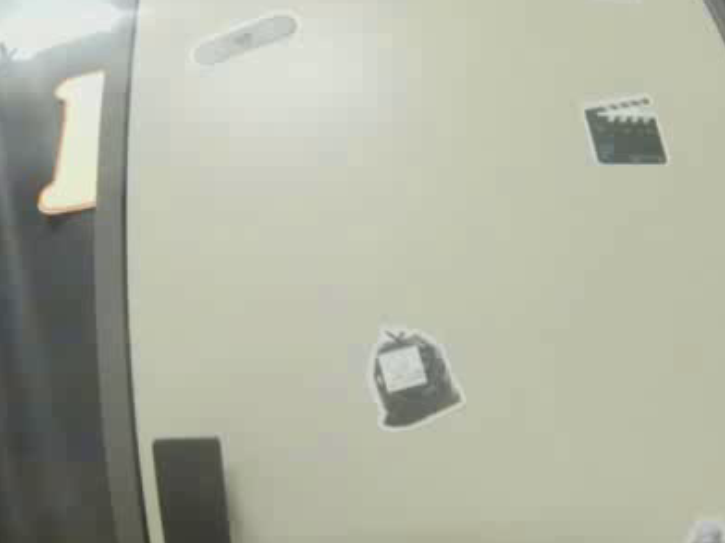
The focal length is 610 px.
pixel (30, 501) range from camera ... 75 cm.
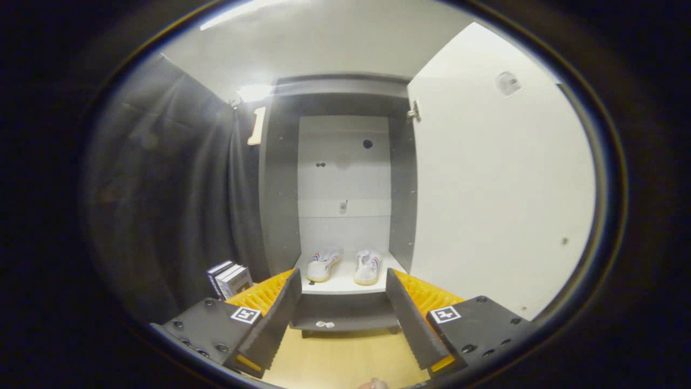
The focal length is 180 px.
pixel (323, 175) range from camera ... 64 cm.
